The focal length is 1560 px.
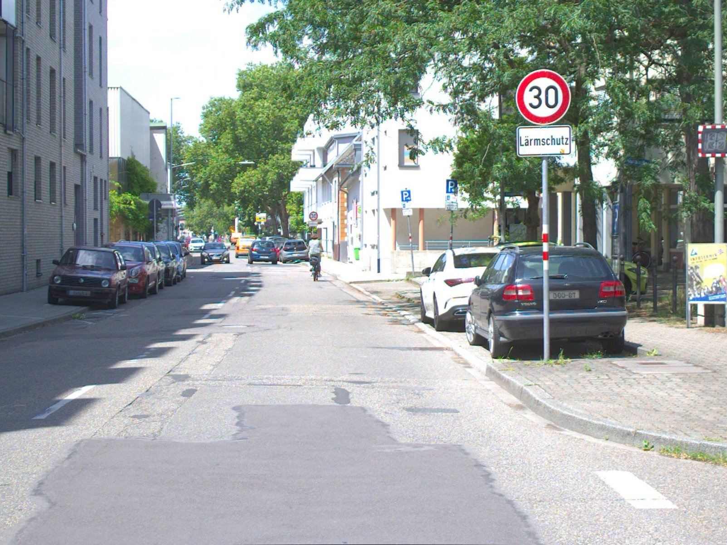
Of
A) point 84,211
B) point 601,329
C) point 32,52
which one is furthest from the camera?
point 84,211

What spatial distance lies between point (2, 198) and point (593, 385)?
25378mm

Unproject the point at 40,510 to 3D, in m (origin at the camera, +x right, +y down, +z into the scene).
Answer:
(-1.86, 1.36, 8.96)

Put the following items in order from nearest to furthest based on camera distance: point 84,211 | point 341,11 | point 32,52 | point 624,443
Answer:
point 624,443, point 341,11, point 32,52, point 84,211

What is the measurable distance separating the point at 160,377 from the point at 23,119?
24137 millimetres

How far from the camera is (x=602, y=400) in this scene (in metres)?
14.2

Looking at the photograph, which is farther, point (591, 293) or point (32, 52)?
point (32, 52)

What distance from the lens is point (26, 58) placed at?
133 ft

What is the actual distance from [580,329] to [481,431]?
6902 mm

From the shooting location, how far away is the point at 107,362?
64.7 feet

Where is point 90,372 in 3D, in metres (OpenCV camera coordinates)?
(-3.19, 1.16, 18.19)

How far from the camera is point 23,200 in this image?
4027cm

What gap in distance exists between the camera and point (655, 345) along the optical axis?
2032 centimetres

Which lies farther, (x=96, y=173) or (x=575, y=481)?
(x=96, y=173)

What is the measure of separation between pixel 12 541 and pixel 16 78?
114 ft

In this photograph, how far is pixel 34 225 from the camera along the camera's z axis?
41.7 meters

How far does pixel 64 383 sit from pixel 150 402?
2.44 meters

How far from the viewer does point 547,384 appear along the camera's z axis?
15.4m

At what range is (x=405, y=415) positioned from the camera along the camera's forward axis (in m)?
13.6

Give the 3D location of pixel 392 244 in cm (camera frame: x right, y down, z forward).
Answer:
(122, -116, 6536)

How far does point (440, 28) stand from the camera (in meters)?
25.5

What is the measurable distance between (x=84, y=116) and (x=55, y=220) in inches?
308
